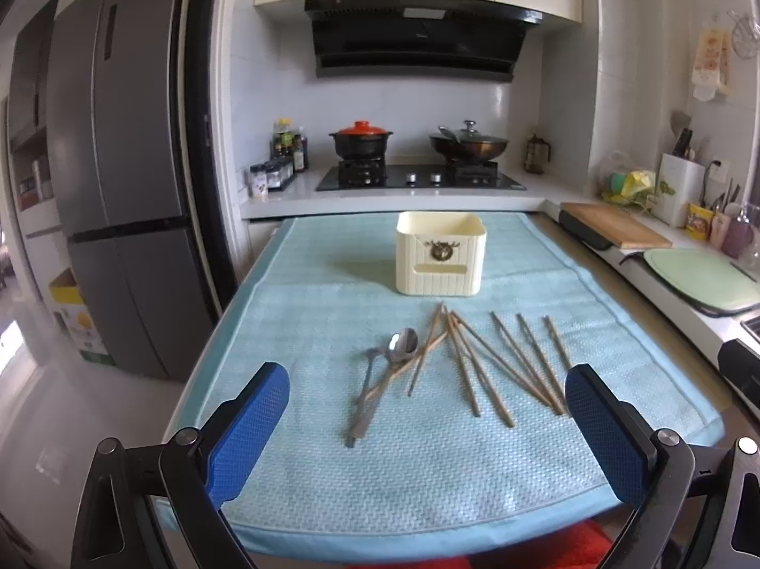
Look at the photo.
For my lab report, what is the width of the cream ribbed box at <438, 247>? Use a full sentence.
The breadth of the cream ribbed box at <438, 247> is about 15.6 centimeters.
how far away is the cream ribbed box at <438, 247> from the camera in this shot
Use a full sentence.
The picture puts the cream ribbed box at <438, 247> at a depth of 57.6 centimeters.
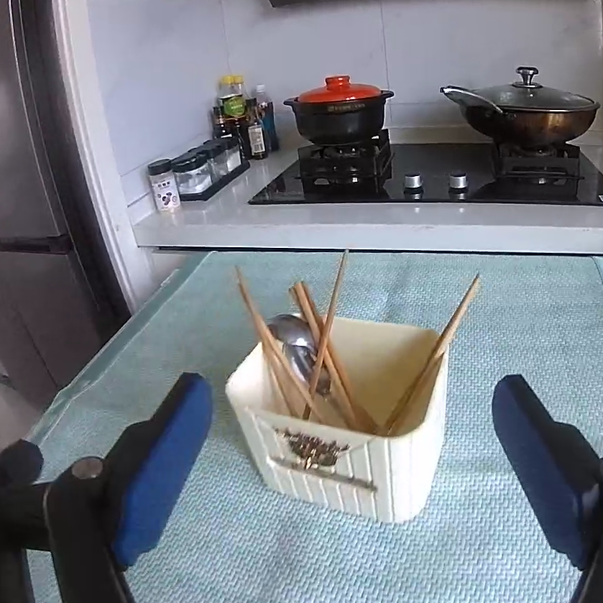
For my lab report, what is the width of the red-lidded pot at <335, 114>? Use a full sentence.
The breadth of the red-lidded pot at <335, 114> is about 21.4 centimeters.
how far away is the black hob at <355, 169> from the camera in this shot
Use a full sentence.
The picture puts the black hob at <355, 169> at a depth of 96.3 centimeters.
